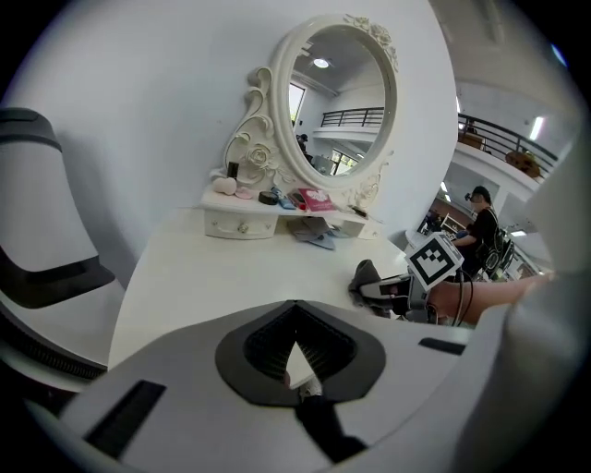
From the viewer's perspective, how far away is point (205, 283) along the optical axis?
0.205 metres

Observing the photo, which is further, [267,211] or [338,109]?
[338,109]

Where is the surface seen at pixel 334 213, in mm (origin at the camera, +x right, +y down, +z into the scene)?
(125, -65, 422)

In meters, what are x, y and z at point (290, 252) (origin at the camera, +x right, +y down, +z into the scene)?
(-0.011, 0.046, 0.351)

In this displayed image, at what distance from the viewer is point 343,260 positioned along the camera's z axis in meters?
0.399

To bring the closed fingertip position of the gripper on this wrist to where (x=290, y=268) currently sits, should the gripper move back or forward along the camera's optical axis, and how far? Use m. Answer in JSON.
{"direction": "forward", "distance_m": 0.193}

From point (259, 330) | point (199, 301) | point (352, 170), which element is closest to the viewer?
point (259, 330)

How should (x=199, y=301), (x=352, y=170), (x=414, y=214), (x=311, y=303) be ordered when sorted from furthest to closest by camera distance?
(x=414, y=214) > (x=352, y=170) > (x=199, y=301) > (x=311, y=303)

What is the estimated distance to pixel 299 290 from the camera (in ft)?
0.851

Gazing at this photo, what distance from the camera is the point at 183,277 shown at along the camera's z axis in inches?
7.68

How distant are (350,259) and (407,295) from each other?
228mm

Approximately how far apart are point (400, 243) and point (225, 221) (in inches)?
60.57

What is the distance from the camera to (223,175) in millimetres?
329

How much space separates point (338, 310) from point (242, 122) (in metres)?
0.423

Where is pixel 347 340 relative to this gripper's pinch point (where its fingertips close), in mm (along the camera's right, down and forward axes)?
(19, 0, -52)

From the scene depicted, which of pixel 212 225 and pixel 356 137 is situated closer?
pixel 212 225

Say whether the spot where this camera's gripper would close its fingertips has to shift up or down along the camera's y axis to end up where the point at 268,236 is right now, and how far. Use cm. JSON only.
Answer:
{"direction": "up", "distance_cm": 5.0}

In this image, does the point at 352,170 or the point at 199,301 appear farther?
the point at 352,170

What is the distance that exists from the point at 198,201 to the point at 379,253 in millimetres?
690

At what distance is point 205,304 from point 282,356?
0.513 feet

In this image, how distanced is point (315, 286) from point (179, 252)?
0.287 metres

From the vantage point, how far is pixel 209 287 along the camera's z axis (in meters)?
0.201

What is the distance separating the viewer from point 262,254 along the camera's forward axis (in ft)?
1.026

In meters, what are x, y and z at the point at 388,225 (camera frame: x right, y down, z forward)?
(0.710, -0.067, 0.940)

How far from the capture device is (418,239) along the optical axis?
116.4cm

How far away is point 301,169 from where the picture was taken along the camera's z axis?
0.402 m

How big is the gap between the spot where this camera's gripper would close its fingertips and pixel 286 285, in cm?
15.9
